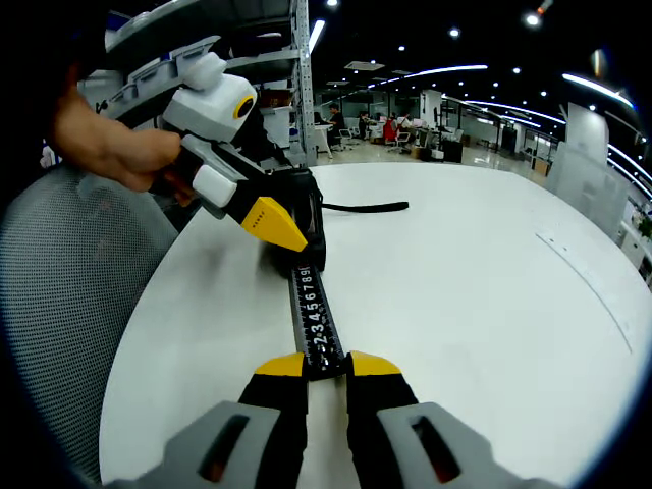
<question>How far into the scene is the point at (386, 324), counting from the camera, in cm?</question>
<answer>14.8cm</answer>
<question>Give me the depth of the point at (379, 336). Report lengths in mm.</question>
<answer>140mm</answer>
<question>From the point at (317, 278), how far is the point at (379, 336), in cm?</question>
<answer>6.8cm</answer>
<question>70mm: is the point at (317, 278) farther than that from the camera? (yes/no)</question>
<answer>yes</answer>
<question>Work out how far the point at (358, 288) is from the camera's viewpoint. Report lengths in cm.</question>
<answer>18.0cm</answer>
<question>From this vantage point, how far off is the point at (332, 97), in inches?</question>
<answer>198.9in</answer>
